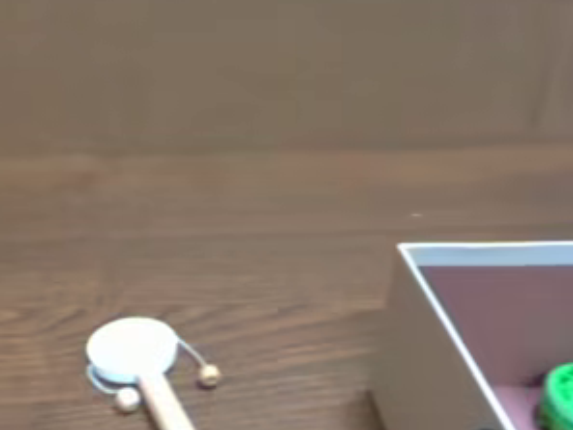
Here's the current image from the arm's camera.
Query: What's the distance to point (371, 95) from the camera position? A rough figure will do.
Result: 62 centimetres.
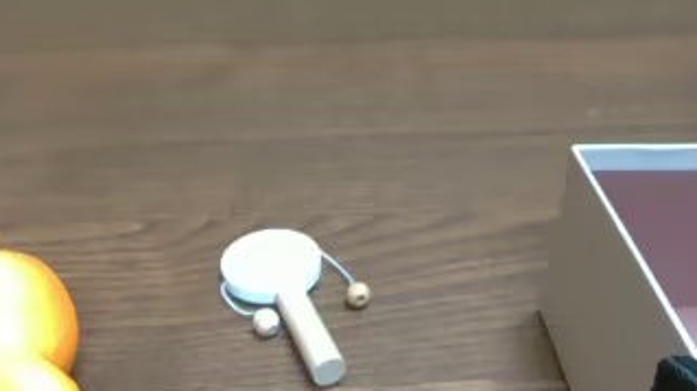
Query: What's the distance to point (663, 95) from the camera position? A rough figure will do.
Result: 53 centimetres.
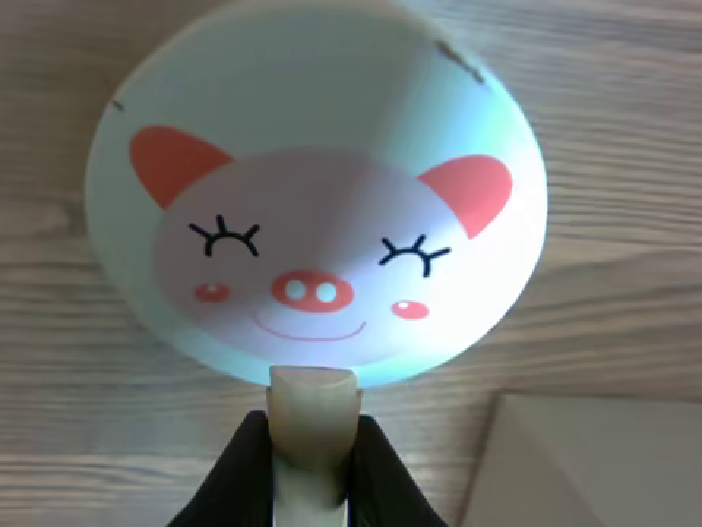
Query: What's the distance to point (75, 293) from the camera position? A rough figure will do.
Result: 19 centimetres.
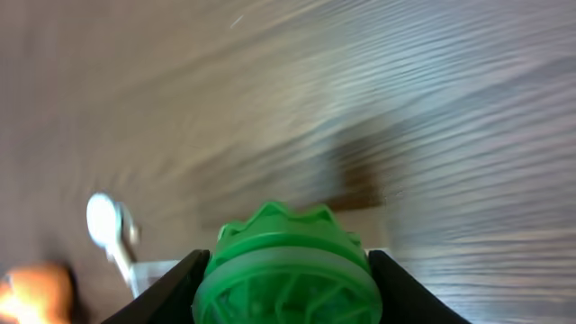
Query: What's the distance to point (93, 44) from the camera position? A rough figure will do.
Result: 33 centimetres.
